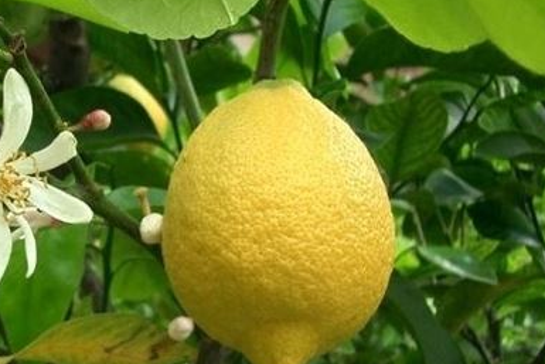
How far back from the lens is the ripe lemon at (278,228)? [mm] 480 mm
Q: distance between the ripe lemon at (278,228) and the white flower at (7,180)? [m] 0.091 m
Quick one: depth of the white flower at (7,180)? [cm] 53.2 cm
